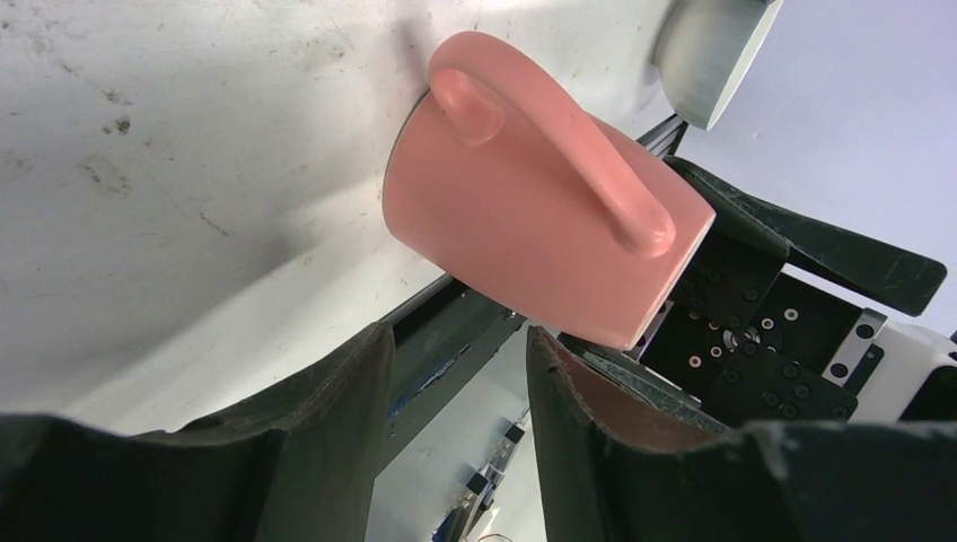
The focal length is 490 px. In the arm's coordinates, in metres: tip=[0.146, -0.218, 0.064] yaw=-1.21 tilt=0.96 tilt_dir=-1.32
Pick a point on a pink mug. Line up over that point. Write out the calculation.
Pink mug: at (540, 206)
Going straight down, the gripper lands at: (322, 244)
Offset right in the image ≈ 0.045 m
Offset up in the image ≈ 0.016 m
Image right, in the arm's axes = (cos(yaw), sin(yaw)) = (cos(-1.21), sin(-1.21)) = (0.353, -0.936)
Image up, in the arm's axes = (-sin(yaw), cos(yaw)) = (0.936, 0.353)
Move = offset right · image right + offset up · image up = 0.045 · (0.353, -0.936) + 0.016 · (0.936, 0.353) = (0.031, -0.036) m
Goal = tip + move = (0.146, -0.218) + (0.031, -0.036) = (0.177, -0.254) m
Length of the move = √(0.031² + (-0.036)²) = 0.048 m
Lined up already (within 0.02 m)? 0.048 ≥ 0.02, so no
